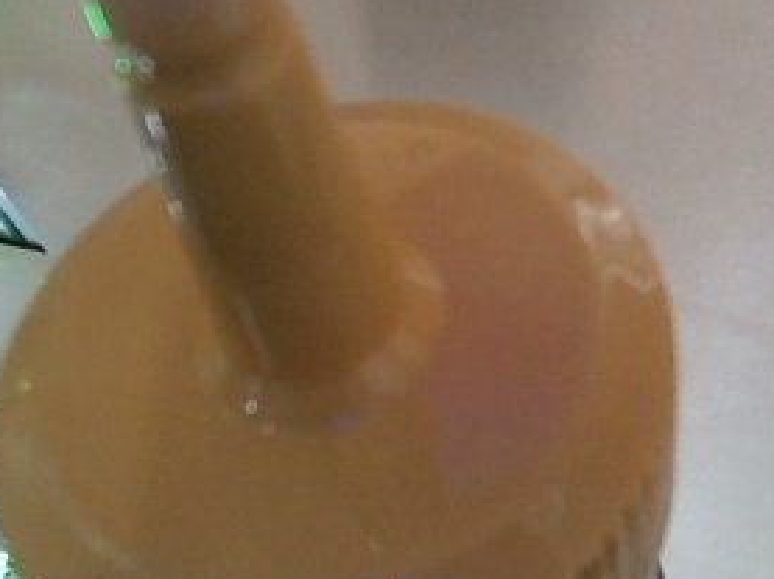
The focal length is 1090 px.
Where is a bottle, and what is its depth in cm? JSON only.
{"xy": [331, 454], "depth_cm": 8.1}
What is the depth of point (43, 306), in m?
0.09
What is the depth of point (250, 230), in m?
0.08
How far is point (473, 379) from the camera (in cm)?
8.5
